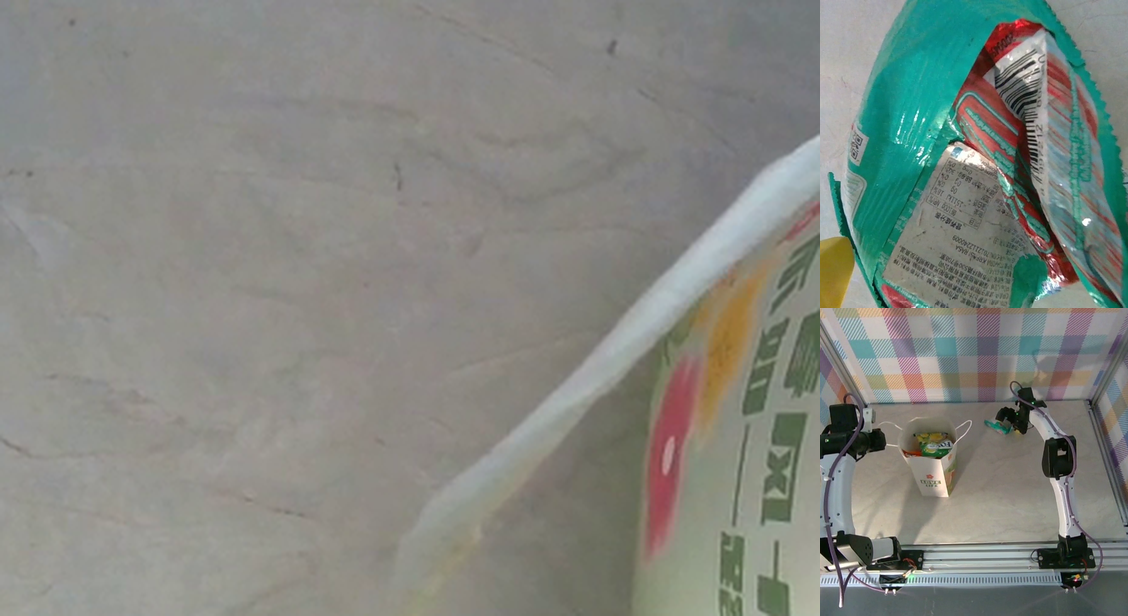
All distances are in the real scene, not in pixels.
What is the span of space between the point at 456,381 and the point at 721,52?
19.3cm

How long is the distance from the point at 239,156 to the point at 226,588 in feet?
0.56

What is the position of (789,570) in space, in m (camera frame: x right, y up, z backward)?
(0.058, -0.040, -0.141)

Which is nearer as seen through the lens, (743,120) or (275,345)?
(275,345)

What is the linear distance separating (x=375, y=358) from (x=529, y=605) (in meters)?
0.11

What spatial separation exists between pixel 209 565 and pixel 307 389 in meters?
0.07

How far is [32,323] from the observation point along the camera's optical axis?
0.37m

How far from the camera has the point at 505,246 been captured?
0.39 m

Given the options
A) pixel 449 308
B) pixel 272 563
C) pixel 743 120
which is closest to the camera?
pixel 272 563

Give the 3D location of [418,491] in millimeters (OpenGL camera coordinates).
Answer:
(4, -71, -366)

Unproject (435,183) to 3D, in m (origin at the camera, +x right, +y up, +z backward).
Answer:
(0.011, 0.052, -0.399)

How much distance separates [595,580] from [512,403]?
75 millimetres

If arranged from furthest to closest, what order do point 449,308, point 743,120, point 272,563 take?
point 743,120
point 449,308
point 272,563

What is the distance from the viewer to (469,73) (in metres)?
0.41

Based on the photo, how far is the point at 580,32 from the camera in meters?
0.42

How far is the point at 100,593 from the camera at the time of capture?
1.150 ft

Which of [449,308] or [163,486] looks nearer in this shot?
[163,486]

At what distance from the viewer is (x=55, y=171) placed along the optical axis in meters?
0.39

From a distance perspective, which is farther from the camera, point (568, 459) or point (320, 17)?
point (320, 17)

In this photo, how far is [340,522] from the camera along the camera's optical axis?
0.36 meters

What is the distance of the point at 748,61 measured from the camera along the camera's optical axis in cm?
42.2

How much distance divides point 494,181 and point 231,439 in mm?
150

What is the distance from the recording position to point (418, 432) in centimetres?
37.2
